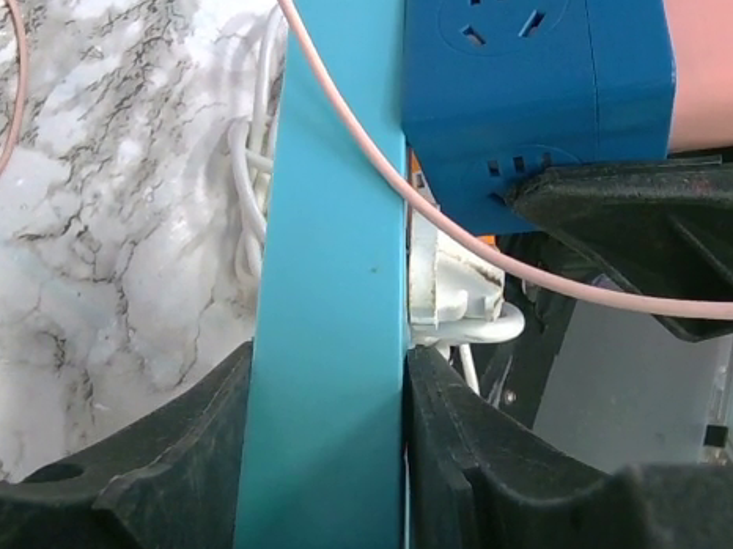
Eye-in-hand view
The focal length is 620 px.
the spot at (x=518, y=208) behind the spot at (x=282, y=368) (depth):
2.9 cm
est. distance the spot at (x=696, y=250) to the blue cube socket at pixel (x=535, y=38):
7.1 cm
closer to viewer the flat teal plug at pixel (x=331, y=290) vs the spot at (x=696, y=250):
The flat teal plug at pixel (x=331, y=290)
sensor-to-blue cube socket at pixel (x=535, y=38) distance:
13.9 cm
